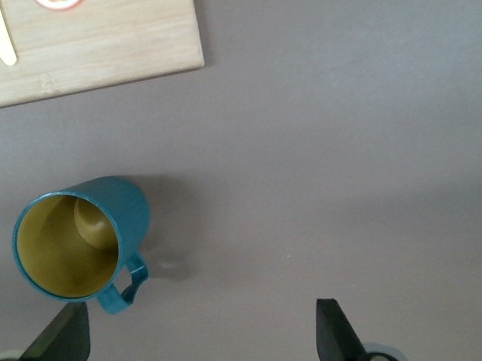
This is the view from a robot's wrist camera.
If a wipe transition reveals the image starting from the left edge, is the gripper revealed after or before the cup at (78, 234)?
after
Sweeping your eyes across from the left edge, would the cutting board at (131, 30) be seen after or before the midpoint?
before
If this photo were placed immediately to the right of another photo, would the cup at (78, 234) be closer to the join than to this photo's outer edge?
yes
